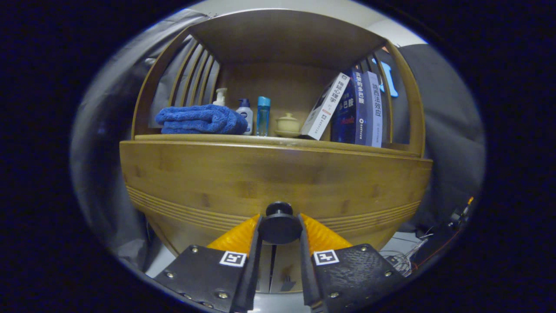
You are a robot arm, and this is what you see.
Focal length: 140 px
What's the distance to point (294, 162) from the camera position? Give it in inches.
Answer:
5.9
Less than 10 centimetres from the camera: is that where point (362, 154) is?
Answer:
No.
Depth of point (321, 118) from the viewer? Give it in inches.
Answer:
13.0
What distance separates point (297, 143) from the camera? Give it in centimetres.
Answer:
15.5
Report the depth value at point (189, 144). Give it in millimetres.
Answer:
142
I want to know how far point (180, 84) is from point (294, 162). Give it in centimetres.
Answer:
35.8
